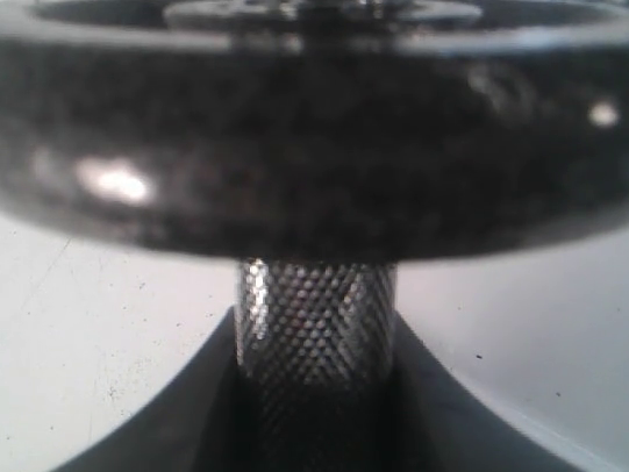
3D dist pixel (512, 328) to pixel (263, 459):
0.15 m
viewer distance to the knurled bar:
0.08 m
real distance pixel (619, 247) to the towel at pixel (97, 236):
No towel in this image
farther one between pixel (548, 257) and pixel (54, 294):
Pixel (54, 294)
